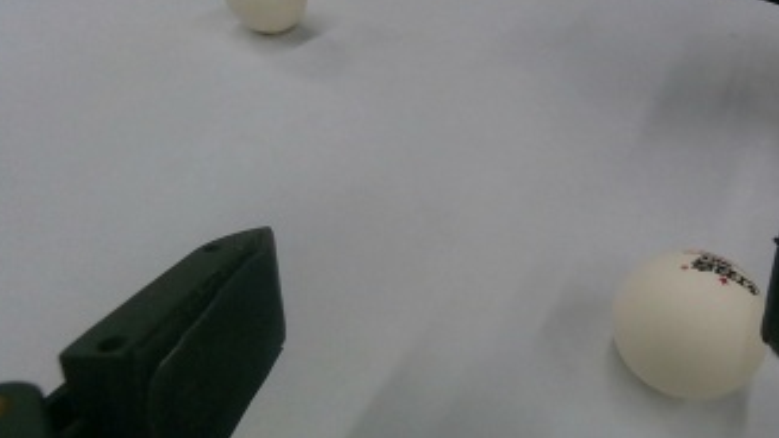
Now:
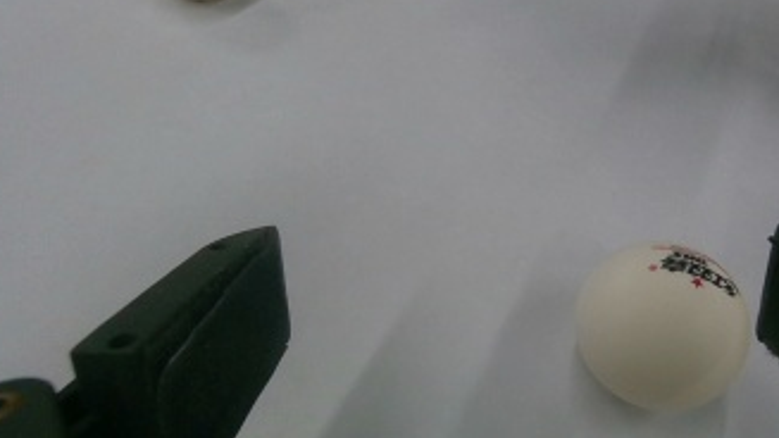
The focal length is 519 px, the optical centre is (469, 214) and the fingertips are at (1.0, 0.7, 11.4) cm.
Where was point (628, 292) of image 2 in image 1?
[663, 288]
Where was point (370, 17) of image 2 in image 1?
[418, 55]
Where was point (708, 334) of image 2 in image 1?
[733, 327]
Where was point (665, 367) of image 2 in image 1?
[695, 355]
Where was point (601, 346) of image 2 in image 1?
[636, 338]
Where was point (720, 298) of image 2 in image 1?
[744, 296]
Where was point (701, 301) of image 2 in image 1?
[727, 297]
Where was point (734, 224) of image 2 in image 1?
[754, 244]
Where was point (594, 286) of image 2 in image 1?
[631, 286]
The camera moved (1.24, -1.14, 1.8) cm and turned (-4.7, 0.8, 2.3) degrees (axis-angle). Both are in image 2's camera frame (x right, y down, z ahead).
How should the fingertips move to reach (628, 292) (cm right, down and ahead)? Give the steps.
Match in image 1: (663, 288)
Lens distortion: small
Corrected for the turn = (663, 288) rotated by (4.7, -0.8, -2.3) degrees = (655, 237)
Parallax in y = 237 - 292 = -55 px
Pixels from centre = 237 - 214 = 23 px
Depth = (focal length × move down - pixels from centre × move ahead) / parallax = (519 × (-1.14) - 23 × 1.8) / (-55) = (-591.66 - 41.4) / (-55) = -633.06 / (-55) = 11.5 cm
Right of the camera = (x - centre x) × depth / focal length = (628 - 469) × 11.5 / 519 = 3.5 cm
Down from the camera = (y - centre y) × depth / focal length = (292 - 214) × 11.5 / 519 = 1.7 cm
Offset = (right, down, depth) - fingertips = (3.5, 1.7, 11.5) - (1.0, 0.7, 11.4) = (2.5, 1.0, 0.1) cm
Between the fingers? maybe
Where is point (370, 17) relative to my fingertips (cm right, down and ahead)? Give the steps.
Match in image 1: (418, 55)
Lens distortion: small
Corrected for the turn = (418, 55) rotated by (4.7, -0.8, -2.3) degrees = (402, 9)
Parallax in x = 402 - 370 = 32 px
Pixels from centre = 402 - 469 = -67 px
Depth = (focal length × move right - pixels from centre × move ahead) / parallax = (519 × 1.24 - (-67) × 1.8) / 32 = (643.56 - (-120.6)) / 32 = 764.16 / 32 = 23.9 cm
Right of the camera = (x - centre x) × depth / focal length = (370 - 469) × 23.9 / 519 = -4.6 cm
Down from the camera = (y - centre y) × depth / focal length = (17 - 214) × 23.9 / 519 = -9.1 cm
Offset = (right, down, depth) - fingertips = (-4.6, -9.1, 23.9) - (1.0, 0.7, 11.4) = (-5.6, -9.8, 12.5) cm
Between the fingers? no
